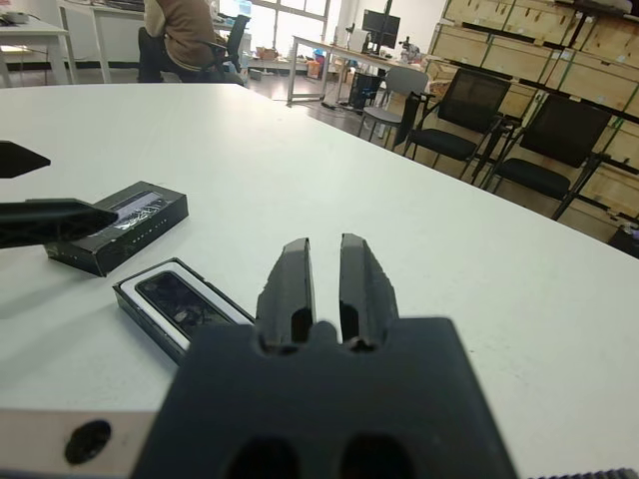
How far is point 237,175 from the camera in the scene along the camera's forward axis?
1.396 feet

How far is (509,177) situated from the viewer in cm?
199.5

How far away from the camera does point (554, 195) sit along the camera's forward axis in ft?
6.174

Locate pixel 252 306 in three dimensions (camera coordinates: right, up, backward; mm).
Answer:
(-65, -42, -245)

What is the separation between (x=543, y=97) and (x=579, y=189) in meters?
0.735

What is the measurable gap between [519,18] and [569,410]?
3021mm

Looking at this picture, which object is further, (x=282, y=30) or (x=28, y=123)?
(x=282, y=30)

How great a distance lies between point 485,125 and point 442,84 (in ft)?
1.777

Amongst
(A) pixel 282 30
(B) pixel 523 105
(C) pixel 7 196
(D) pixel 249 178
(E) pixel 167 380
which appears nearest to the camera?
(E) pixel 167 380

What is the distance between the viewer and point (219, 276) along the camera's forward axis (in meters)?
0.264

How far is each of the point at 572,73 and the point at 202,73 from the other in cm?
264.8

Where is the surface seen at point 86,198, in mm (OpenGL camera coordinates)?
(-263, 62, -316)

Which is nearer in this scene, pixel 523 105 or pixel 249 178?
pixel 249 178

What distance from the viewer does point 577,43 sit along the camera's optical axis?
2019mm

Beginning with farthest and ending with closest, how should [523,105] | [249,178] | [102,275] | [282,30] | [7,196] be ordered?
[282,30] > [523,105] > [249,178] > [7,196] > [102,275]

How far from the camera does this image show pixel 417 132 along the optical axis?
7.316 ft

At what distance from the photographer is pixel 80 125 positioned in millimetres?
459

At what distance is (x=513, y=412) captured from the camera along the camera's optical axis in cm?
21.4

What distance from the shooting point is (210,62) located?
85.55 inches

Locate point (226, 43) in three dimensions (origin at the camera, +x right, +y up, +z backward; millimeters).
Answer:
(-854, 1748, -2419)

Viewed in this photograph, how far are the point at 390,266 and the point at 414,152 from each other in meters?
2.493

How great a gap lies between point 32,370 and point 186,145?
1.280ft

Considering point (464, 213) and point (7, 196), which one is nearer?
point (7, 196)
